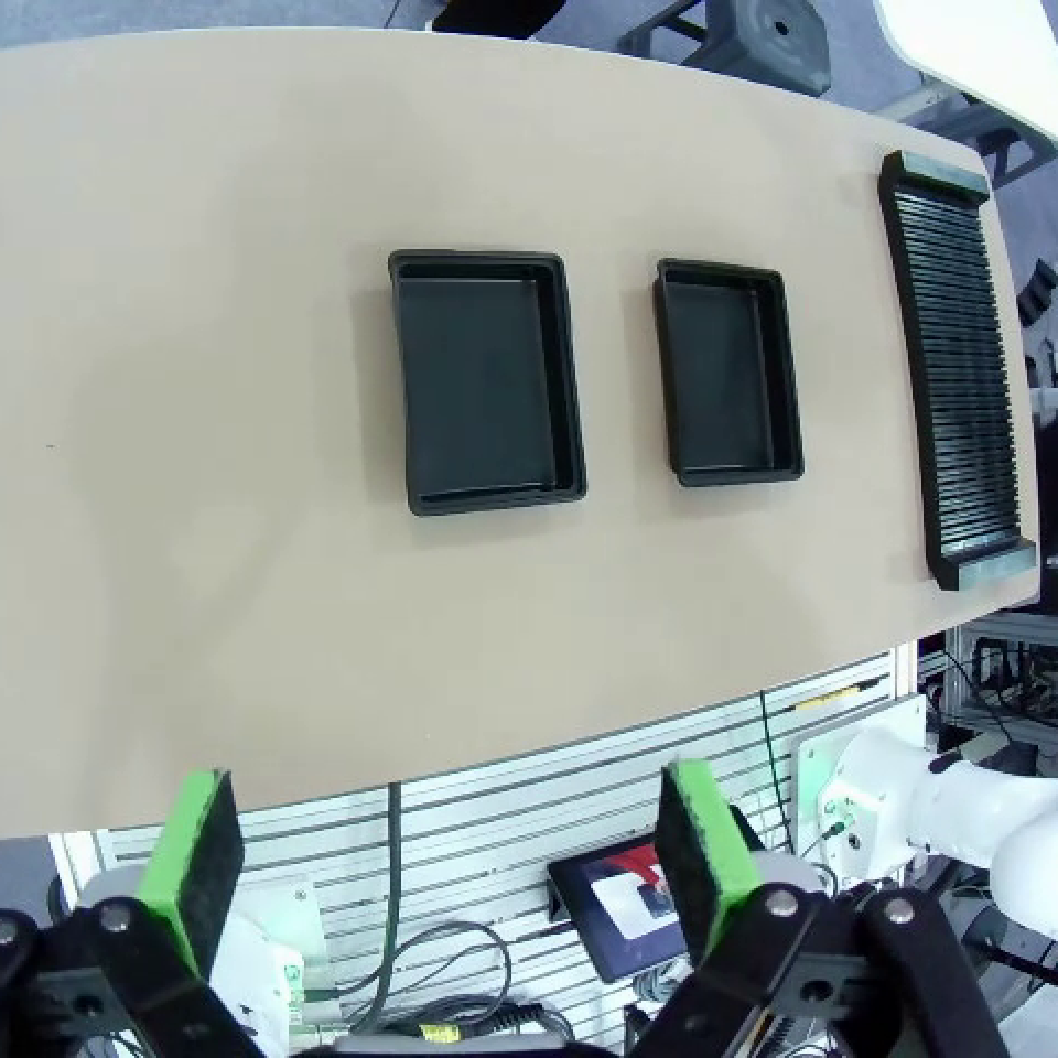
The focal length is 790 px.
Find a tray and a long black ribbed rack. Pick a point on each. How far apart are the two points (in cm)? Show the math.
Tray: pixel (483, 318), depth ~ 59.1 cm
Long black ribbed rack: pixel (929, 199), depth ~ 72.8 cm
Offset in the image plane ~ 56.3 cm
Depth offset = 72.8 - 59.1 = 13.7 cm
Distance = sqrt(offset in the image plane**2 + depth offset**2) = sqrt(56.3**2 + 13.7**2) = 57.9 cm
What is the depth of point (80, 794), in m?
0.51
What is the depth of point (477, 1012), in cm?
75.1
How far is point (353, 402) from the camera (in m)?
0.56
